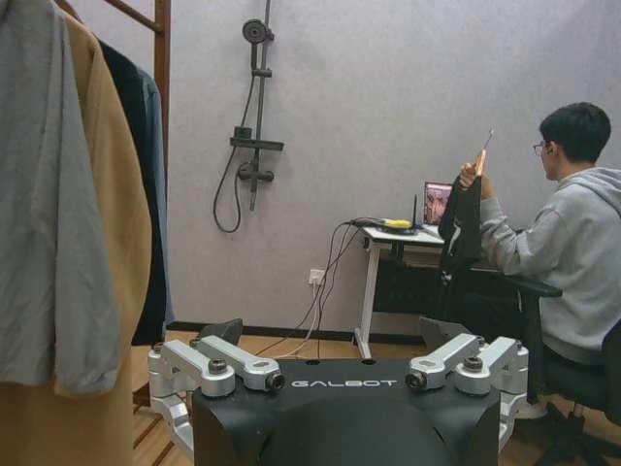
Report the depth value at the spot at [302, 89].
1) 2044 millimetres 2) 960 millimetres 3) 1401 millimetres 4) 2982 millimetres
1)
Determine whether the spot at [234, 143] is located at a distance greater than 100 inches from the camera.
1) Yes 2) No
2)
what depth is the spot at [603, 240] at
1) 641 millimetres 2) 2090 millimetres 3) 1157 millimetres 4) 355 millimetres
3)
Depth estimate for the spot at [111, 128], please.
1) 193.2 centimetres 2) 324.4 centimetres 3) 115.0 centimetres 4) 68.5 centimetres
4)
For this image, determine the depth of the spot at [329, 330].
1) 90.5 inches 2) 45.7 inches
1)
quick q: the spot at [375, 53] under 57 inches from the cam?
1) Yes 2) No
2)
